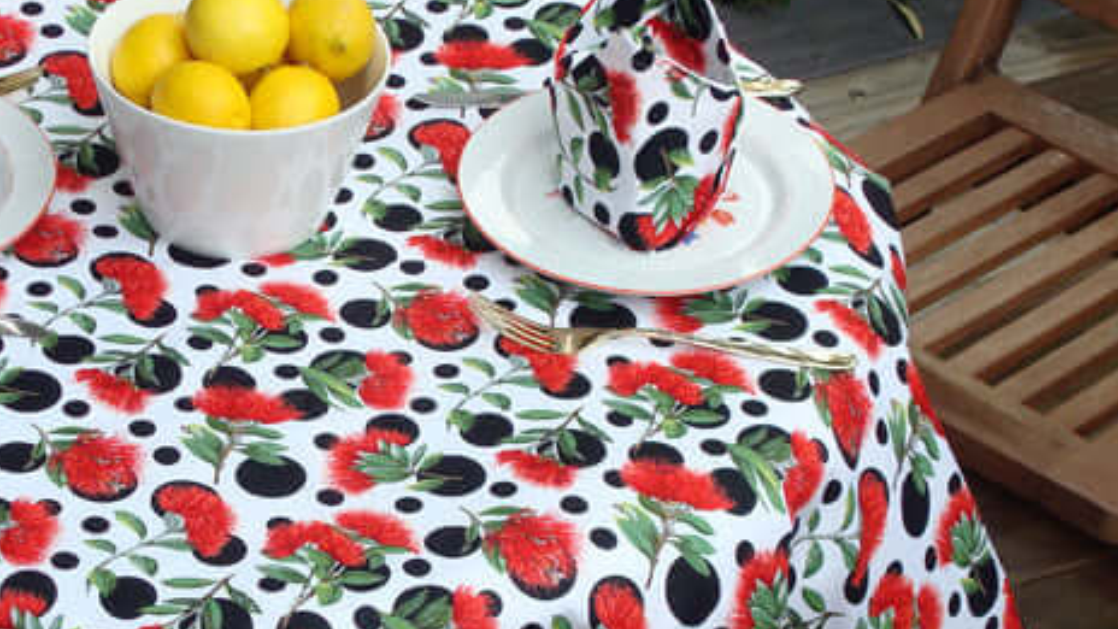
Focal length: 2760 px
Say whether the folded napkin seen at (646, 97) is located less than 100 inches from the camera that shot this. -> yes
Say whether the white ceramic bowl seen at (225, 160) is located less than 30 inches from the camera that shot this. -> no
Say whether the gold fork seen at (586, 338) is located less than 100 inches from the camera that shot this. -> yes
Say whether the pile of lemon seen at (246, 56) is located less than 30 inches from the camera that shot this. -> no
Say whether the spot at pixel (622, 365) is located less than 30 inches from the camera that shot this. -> no
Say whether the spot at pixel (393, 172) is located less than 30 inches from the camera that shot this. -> no
